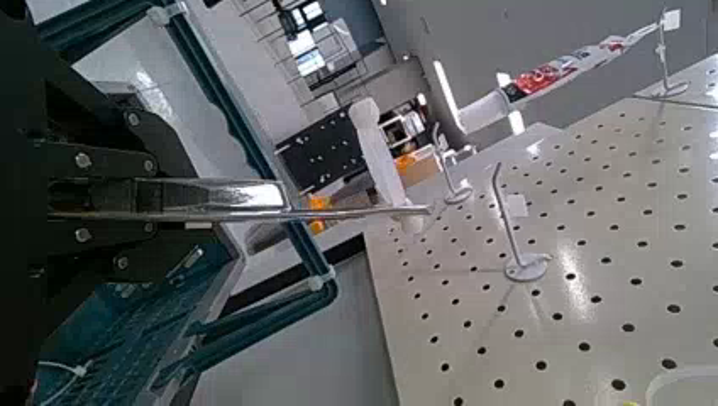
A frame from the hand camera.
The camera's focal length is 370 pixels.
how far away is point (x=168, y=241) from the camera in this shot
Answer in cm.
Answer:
Estimated at 11.7 cm.
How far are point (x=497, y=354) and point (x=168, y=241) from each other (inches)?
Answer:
About 8.9 in.
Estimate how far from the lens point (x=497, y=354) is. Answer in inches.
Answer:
Somewhere near 9.9 in.
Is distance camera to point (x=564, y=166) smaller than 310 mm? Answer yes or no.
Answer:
No
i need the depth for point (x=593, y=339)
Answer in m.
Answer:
I'd estimate 0.230 m.
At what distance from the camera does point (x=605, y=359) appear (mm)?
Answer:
216 mm, roughly.
